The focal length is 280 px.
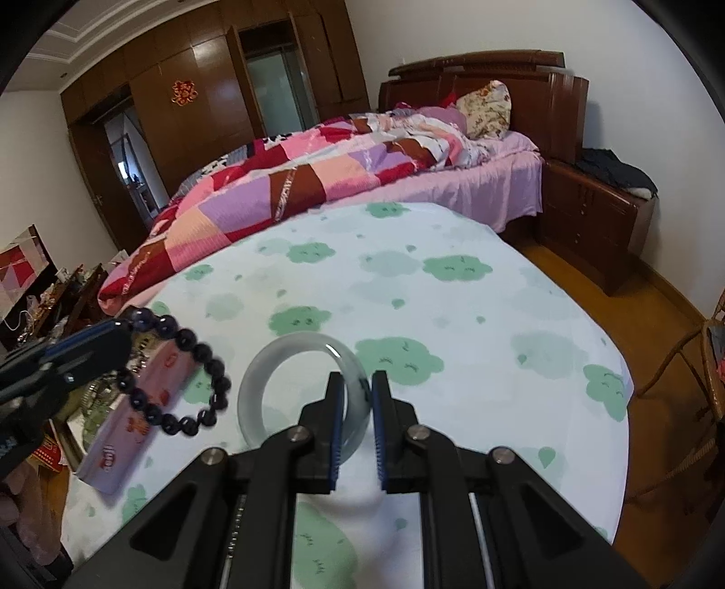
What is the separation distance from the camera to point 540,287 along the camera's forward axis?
0.218 metres

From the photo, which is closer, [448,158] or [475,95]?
[448,158]

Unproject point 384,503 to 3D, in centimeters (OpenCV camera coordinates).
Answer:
(1.8, 11.4, 13.4)

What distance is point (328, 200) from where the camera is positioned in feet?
2.818

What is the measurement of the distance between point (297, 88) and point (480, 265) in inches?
149.63

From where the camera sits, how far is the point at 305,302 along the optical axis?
0.931ft

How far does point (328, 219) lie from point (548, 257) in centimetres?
123.2

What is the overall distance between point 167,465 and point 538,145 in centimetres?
165.0

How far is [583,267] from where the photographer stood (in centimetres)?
95.5

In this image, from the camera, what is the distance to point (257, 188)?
81.2 cm

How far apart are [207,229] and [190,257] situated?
0.104 meters

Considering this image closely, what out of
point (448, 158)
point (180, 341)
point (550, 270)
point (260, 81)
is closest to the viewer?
point (180, 341)

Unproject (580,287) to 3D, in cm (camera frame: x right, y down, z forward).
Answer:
(101.7, -9.9, 93.9)

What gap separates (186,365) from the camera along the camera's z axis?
0.790 feet

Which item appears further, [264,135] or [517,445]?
[264,135]

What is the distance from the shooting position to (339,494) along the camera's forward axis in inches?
5.67

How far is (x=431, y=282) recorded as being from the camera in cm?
26.0

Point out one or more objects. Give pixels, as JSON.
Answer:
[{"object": "pale jade bangle", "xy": [298, 389]}]
